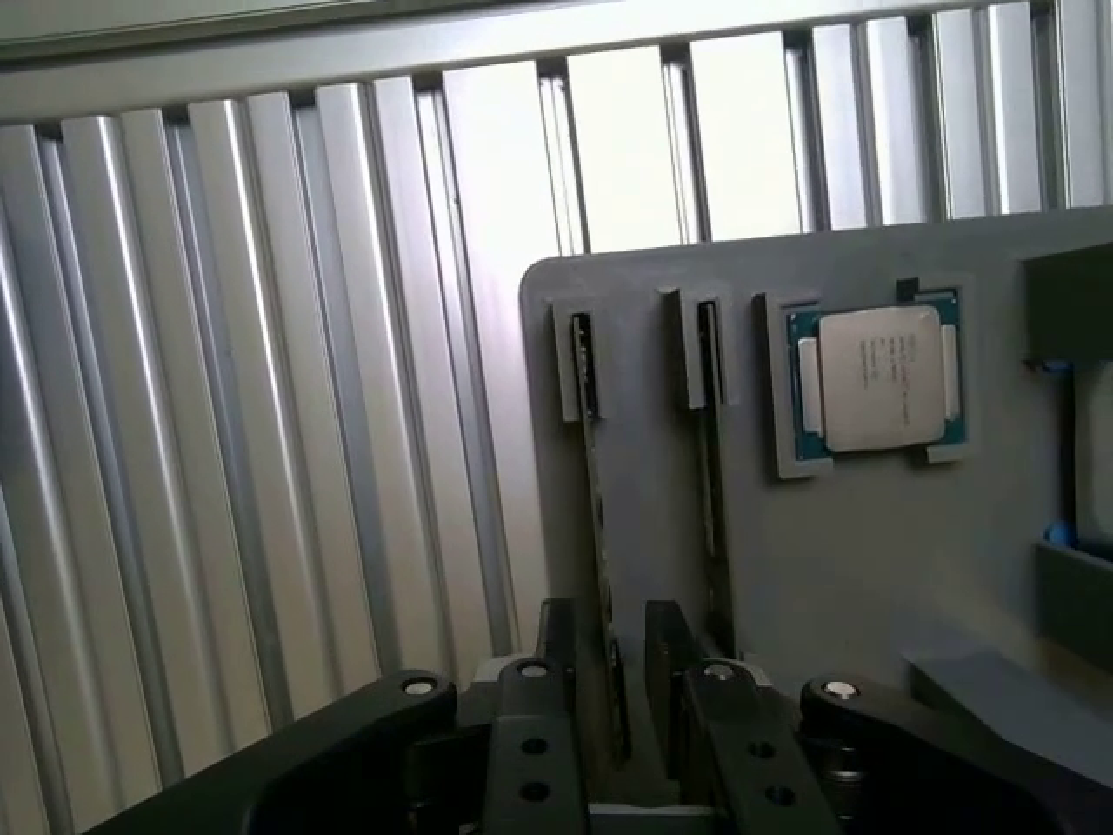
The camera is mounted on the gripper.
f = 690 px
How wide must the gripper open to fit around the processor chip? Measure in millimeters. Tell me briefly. Around 37 mm across.
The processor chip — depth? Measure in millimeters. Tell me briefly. The depth is 206 mm.
